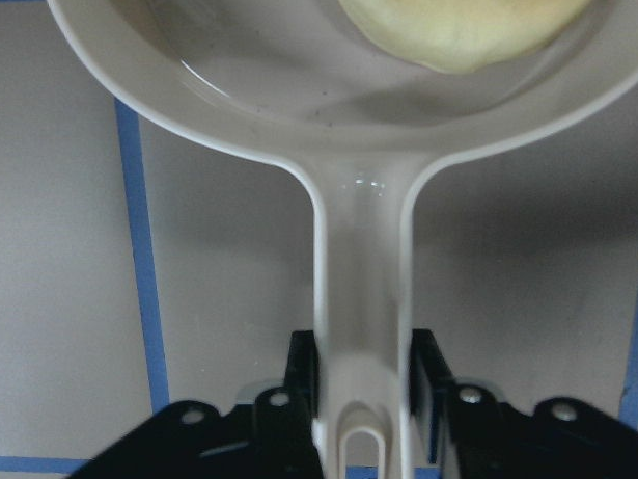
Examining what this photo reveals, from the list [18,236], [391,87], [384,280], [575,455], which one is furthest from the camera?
[18,236]

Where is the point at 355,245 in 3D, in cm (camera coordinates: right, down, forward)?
(1.2, 0.2, 16.4)

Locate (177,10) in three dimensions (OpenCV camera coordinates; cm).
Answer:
(-5.6, -9.1, 19.5)

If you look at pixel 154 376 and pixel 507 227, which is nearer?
pixel 507 227

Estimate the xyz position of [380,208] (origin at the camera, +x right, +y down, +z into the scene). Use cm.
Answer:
(2.1, -1.0, 16.3)

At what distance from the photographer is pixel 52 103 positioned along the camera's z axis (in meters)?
0.218

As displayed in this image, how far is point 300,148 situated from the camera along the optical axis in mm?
192

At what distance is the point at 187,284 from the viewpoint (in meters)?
0.234

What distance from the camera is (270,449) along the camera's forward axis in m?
0.088

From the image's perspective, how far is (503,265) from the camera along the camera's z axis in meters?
0.221

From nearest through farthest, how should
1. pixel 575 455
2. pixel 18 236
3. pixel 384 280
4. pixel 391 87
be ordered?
pixel 575 455, pixel 384 280, pixel 391 87, pixel 18 236

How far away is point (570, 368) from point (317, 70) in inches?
7.17

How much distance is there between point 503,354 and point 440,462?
5.13 inches

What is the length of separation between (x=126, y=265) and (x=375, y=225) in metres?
0.133

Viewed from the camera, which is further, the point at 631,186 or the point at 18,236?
the point at 18,236

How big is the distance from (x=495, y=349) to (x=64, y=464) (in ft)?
0.771

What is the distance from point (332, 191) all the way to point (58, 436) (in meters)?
0.212

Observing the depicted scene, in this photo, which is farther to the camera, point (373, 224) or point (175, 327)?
point (175, 327)

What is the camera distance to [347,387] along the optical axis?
162 mm

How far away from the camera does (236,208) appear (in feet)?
0.733

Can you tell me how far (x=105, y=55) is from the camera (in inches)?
6.35

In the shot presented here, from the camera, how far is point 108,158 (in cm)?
22.2

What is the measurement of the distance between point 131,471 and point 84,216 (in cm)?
17.0
